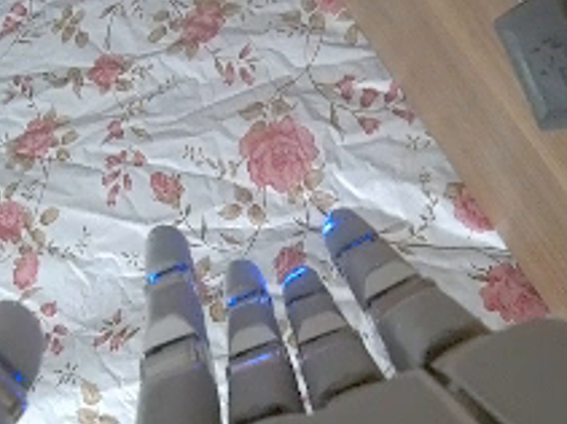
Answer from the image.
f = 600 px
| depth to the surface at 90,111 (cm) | 73 |
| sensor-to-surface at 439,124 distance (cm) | 59 |
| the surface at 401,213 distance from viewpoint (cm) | 62 |
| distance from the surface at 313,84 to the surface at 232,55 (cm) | 10 |
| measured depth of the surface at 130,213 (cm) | 66 |
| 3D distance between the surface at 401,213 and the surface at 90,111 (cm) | 39 |
